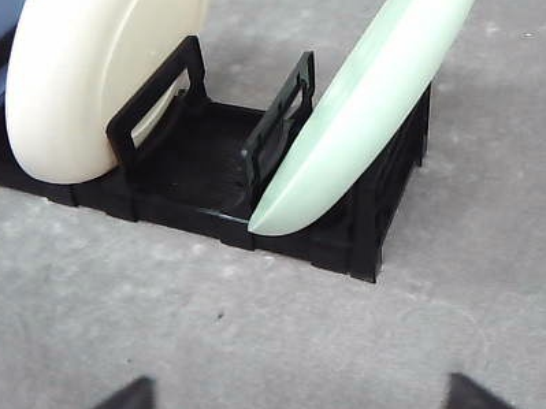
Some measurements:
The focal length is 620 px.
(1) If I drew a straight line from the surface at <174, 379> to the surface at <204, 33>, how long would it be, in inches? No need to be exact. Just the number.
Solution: 14
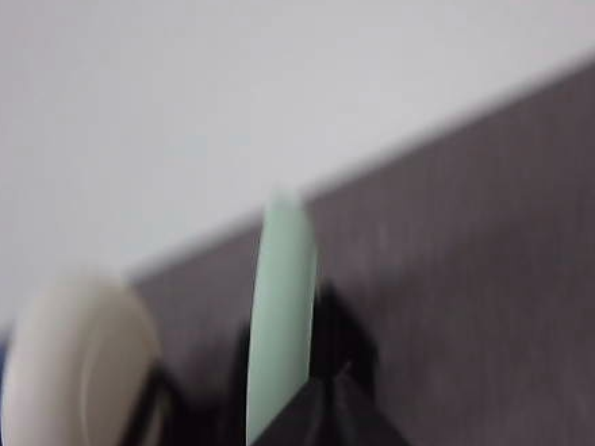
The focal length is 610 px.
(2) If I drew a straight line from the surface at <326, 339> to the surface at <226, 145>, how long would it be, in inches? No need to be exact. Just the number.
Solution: 17
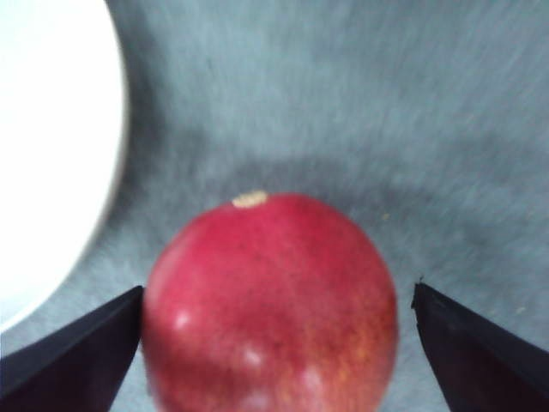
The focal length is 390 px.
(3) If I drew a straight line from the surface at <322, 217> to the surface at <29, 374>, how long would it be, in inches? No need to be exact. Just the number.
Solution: 3
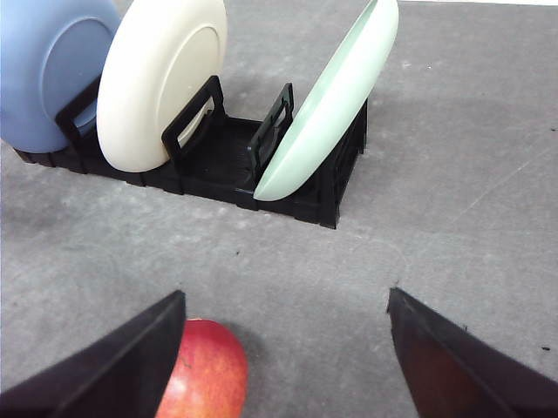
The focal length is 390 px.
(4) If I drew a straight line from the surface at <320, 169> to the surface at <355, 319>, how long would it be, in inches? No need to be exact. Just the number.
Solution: 5
